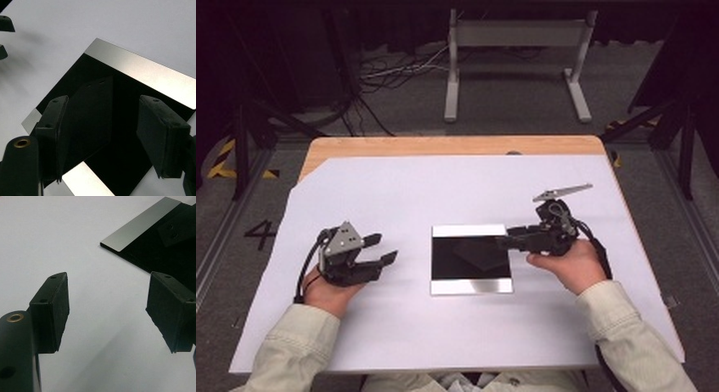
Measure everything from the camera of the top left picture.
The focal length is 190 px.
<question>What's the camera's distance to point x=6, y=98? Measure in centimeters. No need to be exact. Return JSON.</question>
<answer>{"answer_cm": 28}</answer>
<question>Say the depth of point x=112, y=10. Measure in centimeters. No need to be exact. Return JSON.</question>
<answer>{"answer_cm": 28}</answer>
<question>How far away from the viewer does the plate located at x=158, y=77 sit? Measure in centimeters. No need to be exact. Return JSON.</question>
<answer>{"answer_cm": 20}</answer>
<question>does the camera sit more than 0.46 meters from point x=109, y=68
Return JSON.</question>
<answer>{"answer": false}</answer>
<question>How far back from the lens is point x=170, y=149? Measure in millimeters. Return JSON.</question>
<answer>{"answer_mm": 74}</answer>
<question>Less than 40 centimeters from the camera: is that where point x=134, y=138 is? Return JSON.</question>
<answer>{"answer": true}</answer>
